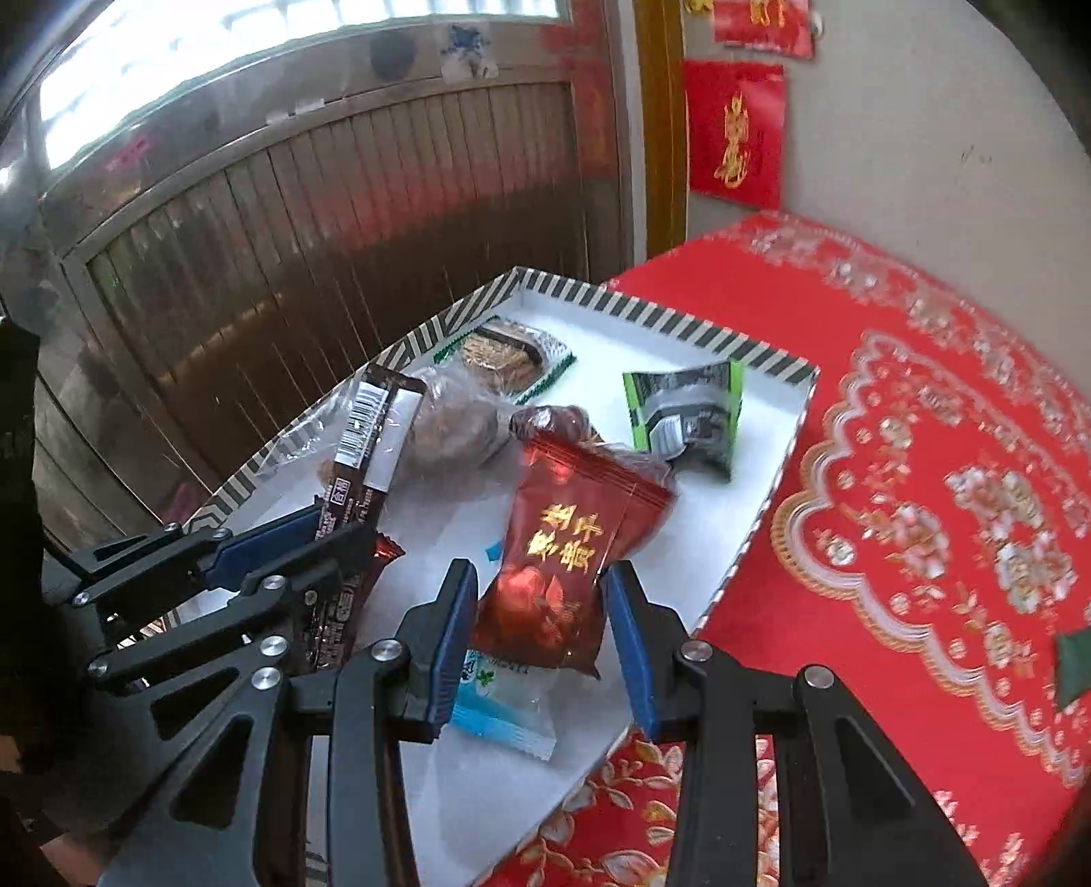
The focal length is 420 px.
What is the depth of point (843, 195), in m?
0.401
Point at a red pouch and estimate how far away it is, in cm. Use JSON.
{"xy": [733, 168], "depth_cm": 49.9}
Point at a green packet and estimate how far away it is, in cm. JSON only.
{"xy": [680, 411], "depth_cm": 18.5}
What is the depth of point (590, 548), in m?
0.125
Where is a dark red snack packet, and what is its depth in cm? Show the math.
Location: (581, 510)
Endpoints: (537, 666), (605, 453)
Size in pixels = √((605 - 537)² + (666 - 453)²) = 224 px
Physical size ≈ 7.2 cm
Distance = focal length · physical size / size in pixels = 420 · 7.2 / 224 = 13.5 cm
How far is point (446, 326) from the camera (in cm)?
26.4
